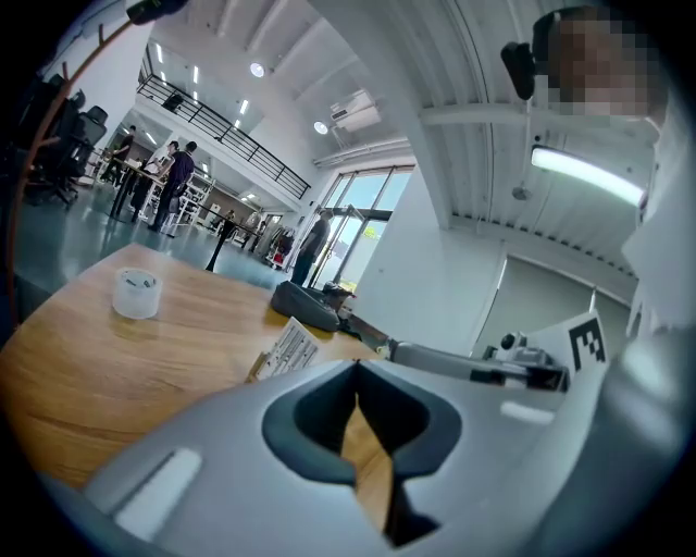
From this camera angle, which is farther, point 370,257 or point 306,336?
point 370,257

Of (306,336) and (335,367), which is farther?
(306,336)

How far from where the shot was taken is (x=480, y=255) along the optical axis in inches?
86.20

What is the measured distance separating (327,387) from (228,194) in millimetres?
6419

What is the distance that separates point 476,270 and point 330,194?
4.998 metres

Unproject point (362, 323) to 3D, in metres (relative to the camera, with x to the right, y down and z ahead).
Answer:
(0.207, 0.818, 2.914)

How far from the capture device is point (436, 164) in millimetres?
1588

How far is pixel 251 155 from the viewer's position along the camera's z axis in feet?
12.928

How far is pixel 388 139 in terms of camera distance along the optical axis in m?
3.522

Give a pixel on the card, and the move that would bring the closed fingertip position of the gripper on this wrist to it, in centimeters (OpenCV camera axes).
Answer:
(285,346), offset (-11.7, 5.9, 14.1)

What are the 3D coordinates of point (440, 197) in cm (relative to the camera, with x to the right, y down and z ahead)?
(126.1, -114.5, 201.0)

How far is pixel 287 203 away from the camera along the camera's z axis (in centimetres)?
538.5

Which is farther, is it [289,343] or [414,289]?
[414,289]

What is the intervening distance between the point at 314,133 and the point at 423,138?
5.106m

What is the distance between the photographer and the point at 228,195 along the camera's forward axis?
14.068ft

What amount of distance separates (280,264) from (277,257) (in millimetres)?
232

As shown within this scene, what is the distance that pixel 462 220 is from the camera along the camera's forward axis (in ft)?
7.987

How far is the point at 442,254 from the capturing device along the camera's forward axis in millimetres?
2534
